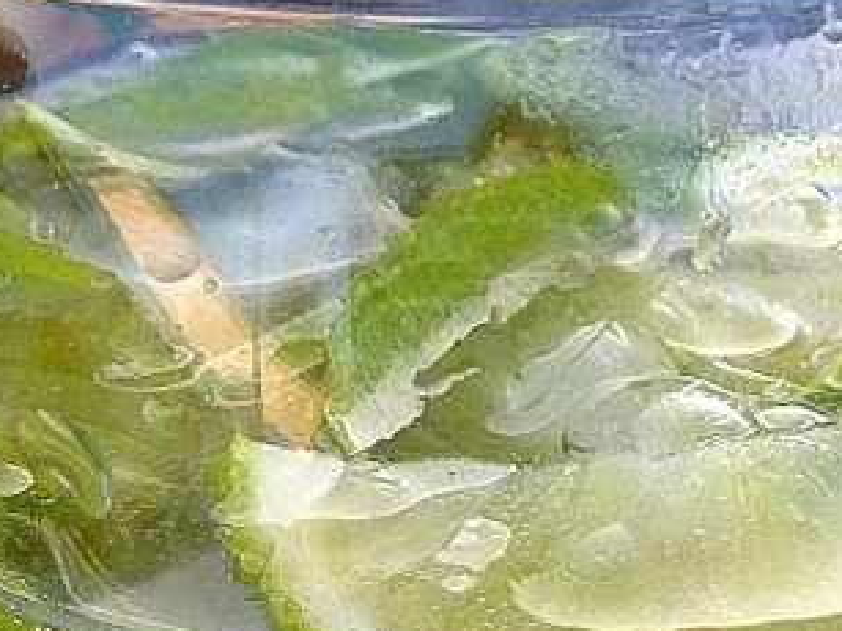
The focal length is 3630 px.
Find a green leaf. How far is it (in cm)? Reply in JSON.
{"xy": [278, 91], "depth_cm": 25.6}
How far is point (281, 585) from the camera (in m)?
0.213
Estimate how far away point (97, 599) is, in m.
0.215
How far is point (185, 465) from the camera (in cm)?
22.1
